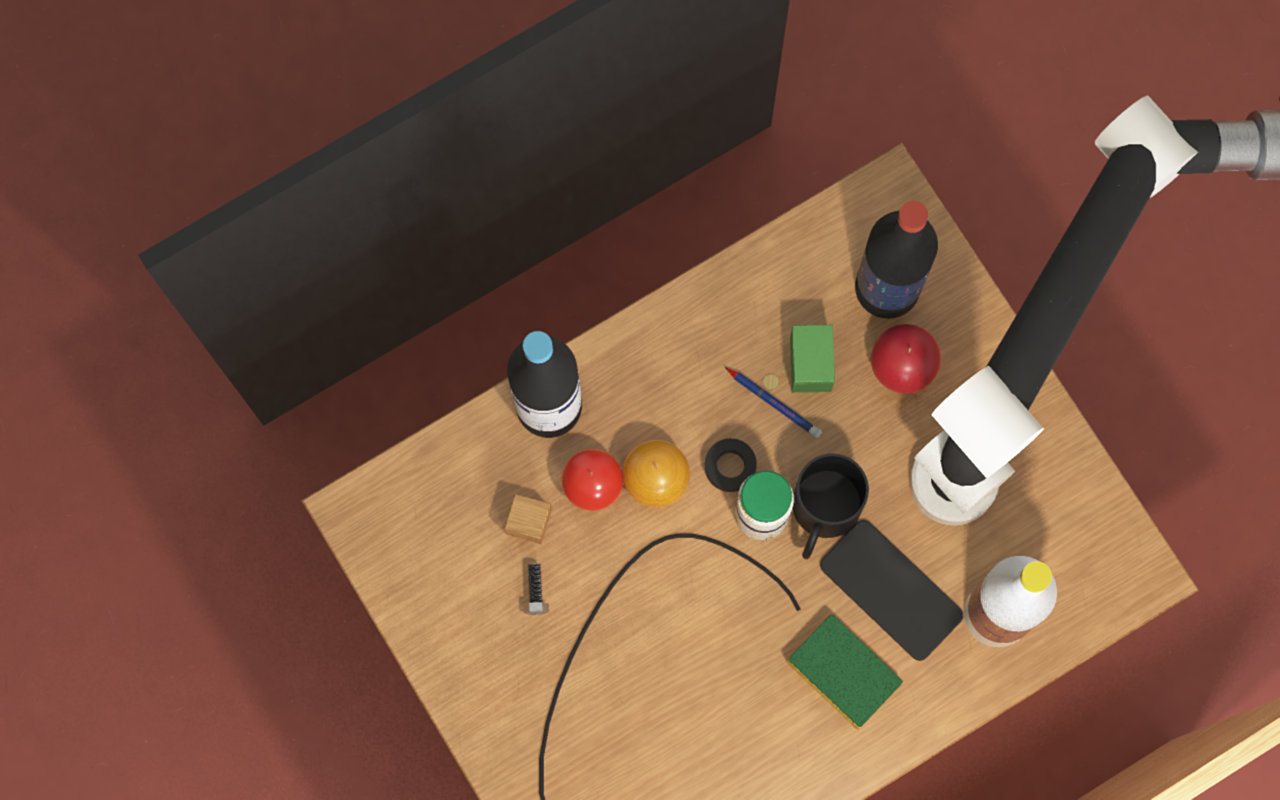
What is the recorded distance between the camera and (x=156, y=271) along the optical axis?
2.747 metres

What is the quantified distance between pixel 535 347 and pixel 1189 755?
872mm

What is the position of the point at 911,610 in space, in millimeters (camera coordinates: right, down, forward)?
(305, 237, 2869)

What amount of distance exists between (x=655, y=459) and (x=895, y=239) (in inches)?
14.55

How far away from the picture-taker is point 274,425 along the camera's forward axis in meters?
3.548

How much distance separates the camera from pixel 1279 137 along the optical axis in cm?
269.9

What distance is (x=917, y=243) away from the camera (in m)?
2.723

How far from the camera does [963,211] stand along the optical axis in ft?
11.837

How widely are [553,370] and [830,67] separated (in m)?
1.115

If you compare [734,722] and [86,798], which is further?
[86,798]

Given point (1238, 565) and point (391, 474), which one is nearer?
point (391, 474)

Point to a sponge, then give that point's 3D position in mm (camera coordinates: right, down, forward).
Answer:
[844,671], at (227, 301, 2827)

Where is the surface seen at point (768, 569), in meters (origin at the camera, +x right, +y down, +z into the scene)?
(0.145, 0.192, 2.885)

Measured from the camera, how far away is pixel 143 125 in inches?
143.30

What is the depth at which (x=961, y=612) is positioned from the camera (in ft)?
9.410

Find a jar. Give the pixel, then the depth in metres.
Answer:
(764, 505), 2.775 metres

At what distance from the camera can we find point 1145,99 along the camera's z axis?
106.38 inches

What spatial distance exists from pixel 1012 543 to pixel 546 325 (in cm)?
91.9
